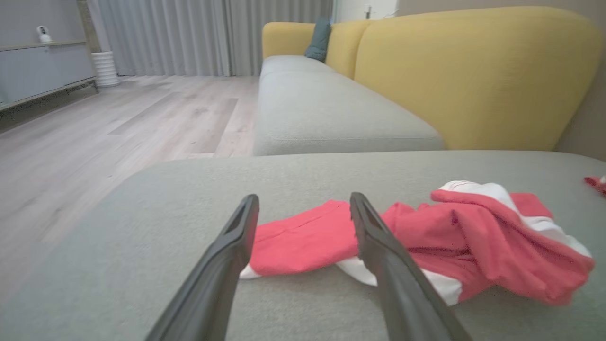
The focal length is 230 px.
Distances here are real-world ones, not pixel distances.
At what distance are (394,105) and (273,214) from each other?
78.5 cm

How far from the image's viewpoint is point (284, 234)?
236mm

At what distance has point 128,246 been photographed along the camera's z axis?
25.2 cm

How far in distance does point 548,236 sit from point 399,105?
92.3 cm

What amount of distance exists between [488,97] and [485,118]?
5.5 cm

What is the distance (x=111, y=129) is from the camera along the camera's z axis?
4.980ft

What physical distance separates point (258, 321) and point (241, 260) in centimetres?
14.0

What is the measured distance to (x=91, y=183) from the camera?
0.986 meters

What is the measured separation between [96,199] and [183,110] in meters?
1.223

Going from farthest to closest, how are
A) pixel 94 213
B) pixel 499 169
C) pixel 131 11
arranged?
pixel 131 11 → pixel 499 169 → pixel 94 213

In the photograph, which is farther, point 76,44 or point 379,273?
point 76,44

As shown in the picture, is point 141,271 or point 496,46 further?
point 496,46

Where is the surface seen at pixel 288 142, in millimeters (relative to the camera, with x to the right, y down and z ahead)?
(-41, -103, 618)

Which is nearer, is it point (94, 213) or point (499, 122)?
point (94, 213)

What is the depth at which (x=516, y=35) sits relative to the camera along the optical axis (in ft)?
1.734

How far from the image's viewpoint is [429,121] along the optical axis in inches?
31.87

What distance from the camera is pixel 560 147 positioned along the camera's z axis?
668 millimetres

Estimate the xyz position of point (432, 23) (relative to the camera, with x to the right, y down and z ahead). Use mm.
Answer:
(470, -570, 815)

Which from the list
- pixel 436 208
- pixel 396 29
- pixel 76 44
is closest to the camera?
pixel 436 208

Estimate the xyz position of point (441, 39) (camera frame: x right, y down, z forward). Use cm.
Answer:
(46.0, -47.3, 75.4)

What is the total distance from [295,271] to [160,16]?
4009 mm

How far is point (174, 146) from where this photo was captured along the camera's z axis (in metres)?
1.325

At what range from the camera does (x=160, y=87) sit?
261.7 centimetres
